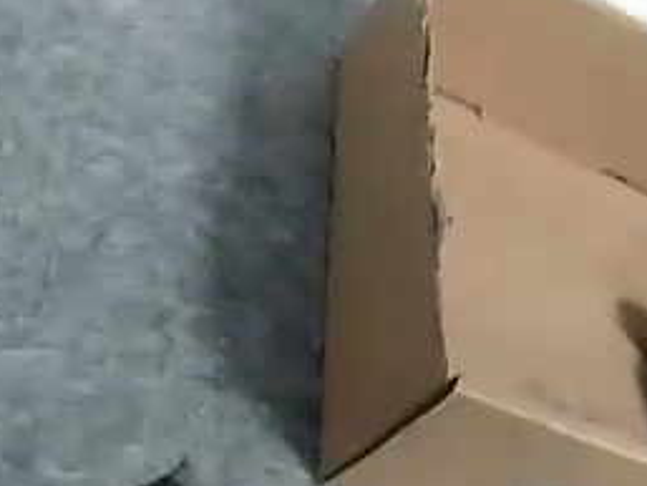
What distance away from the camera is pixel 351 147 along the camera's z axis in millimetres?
304

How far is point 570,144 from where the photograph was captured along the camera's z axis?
366 mm

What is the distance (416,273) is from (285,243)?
5.3 centimetres

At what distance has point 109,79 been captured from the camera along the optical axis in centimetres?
28.6

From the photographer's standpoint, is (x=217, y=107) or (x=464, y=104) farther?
(x=464, y=104)

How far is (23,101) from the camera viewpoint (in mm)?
267

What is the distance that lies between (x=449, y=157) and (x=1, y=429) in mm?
170

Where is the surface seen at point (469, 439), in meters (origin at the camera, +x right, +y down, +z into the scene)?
(0.029, 0.039, 0.227)

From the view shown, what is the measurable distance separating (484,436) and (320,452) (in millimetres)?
42

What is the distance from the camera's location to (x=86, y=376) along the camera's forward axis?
232mm

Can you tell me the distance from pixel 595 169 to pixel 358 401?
0.533 feet

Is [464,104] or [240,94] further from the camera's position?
[464,104]

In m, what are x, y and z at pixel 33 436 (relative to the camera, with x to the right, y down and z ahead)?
(-0.057, 0.038, 0.218)

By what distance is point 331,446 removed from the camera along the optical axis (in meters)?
0.249

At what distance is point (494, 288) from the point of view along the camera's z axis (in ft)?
1.039

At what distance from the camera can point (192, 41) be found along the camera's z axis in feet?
1.023

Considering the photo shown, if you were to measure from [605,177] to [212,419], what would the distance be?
186mm

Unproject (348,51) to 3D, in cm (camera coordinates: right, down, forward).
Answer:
(0.7, -5.5, 33.4)

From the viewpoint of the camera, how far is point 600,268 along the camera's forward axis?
0.348 m

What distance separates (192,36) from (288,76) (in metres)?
0.030
